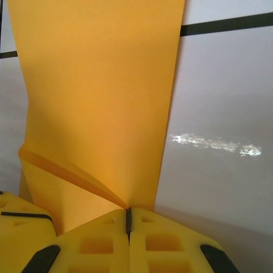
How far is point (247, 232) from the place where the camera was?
7.3cm

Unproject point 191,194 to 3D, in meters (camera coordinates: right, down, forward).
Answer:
(0.020, 0.021, 0.083)

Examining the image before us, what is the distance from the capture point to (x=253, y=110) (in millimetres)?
72

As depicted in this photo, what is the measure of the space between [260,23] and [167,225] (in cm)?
7.0

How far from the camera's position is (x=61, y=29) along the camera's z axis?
0.113 meters

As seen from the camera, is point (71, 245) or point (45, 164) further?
point (45, 164)

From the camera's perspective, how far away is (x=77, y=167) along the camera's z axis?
11.2 cm

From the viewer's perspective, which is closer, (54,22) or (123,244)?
(123,244)

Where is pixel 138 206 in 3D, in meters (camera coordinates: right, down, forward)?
(0.001, 0.030, 0.094)

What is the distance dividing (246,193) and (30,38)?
0.136m

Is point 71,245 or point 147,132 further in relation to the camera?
point 147,132

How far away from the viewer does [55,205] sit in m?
0.121

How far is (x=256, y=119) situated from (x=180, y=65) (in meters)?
0.033

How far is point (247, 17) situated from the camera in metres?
0.073

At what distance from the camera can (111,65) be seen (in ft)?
0.320

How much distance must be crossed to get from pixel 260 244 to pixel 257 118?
0.040 metres

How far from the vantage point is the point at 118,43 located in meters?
0.095
